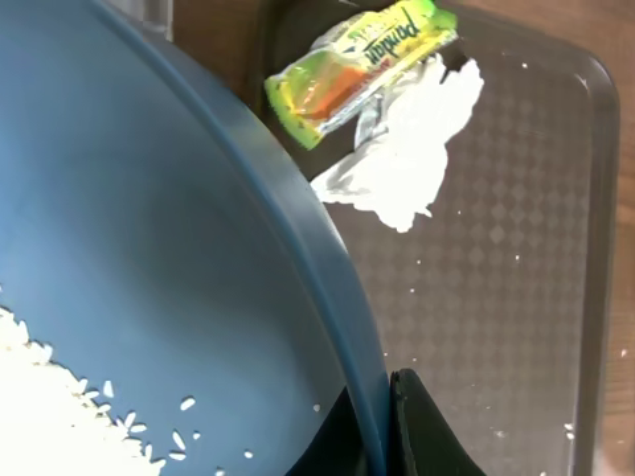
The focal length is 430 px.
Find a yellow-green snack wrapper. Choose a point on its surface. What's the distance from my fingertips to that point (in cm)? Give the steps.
Where the fingertips would meet: at (374, 391), depth ~ 9.5 cm
Yellow-green snack wrapper: at (373, 45), depth ~ 29.0 cm
Ahead = object depth - fingertip depth = 29.0 - 9.5 = 19.5 cm
Right of the fingertips ~ -0.3 cm
Down from the fingertips ~ -16.5 cm
Straight-line distance = sqrt(ahead**2 + right**2 + down**2) = sqrt(19.5**2 + (-0.3)**2 + (-16.5)**2) = 25.5 cm
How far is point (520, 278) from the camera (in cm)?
34.2
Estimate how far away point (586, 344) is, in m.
0.365
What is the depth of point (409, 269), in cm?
30.7
